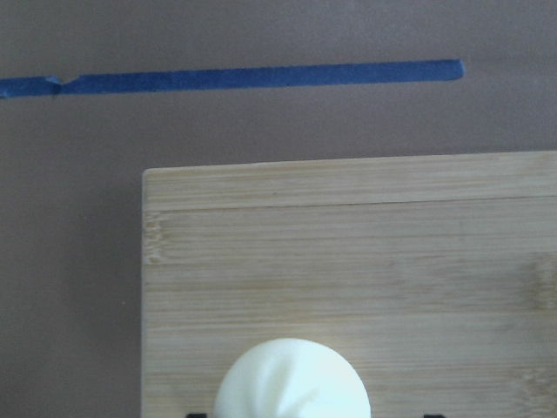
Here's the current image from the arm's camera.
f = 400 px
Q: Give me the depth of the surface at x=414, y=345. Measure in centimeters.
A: 16.4 centimeters
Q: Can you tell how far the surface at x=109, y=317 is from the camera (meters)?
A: 0.187 meters
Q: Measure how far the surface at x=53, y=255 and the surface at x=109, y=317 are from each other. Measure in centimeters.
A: 4.0 centimeters
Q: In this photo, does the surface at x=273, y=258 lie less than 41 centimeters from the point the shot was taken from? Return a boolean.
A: True
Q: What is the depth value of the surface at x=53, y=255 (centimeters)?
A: 19.1 centimeters
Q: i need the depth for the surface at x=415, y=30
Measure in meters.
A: 0.194 meters
